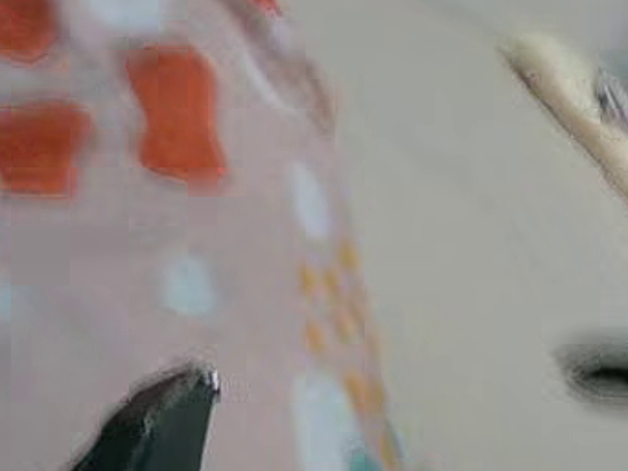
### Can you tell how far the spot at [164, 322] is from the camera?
Roughly 10.3 in from the viewpoint.

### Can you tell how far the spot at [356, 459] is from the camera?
Roughly 12.0 in from the viewpoint.

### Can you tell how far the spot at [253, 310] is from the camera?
Roughly 11.5 in from the viewpoint.

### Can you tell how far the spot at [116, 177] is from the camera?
Roughly 10.9 in from the viewpoint.

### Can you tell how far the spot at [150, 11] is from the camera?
Roughly 13.8 in from the viewpoint.

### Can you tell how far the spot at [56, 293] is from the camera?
Roughly 9.2 in from the viewpoint.

